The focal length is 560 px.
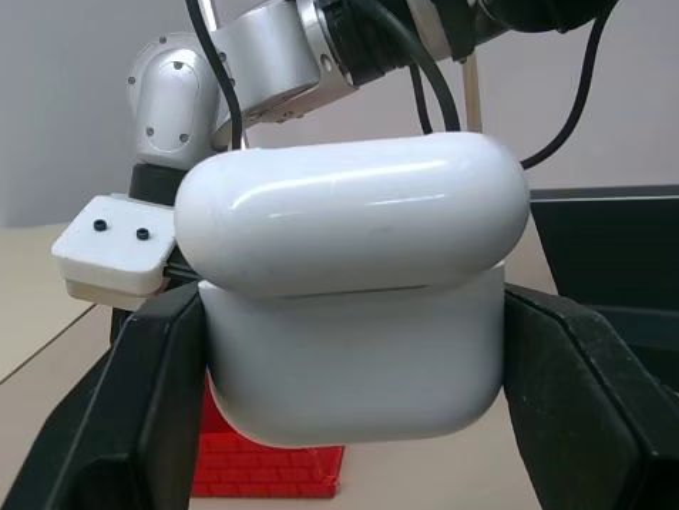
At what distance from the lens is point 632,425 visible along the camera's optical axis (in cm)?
6.2

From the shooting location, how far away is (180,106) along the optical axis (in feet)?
0.895

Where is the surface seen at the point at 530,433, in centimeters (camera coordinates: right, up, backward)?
(2.8, -2.7, -8.4)

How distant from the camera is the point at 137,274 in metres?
0.210

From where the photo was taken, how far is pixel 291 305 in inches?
3.42

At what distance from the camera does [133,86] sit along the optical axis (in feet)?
0.923

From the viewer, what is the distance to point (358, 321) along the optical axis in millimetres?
88

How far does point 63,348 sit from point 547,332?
43.7cm

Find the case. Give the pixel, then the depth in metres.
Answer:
[353,214], 0.074 metres

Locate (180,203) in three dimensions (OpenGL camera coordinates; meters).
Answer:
(-0.023, 0.007, -0.078)

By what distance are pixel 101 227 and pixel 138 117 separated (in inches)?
3.04

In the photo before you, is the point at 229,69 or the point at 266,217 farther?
the point at 229,69

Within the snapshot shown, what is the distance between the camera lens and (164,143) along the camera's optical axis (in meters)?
0.269

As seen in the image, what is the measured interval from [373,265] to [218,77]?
22.5 cm

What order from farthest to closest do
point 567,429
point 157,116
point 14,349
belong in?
1. point 14,349
2. point 157,116
3. point 567,429

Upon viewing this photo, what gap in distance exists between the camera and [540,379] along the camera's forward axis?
0.268 feet

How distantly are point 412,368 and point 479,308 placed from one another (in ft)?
0.046

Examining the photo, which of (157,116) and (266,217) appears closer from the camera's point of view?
(266,217)
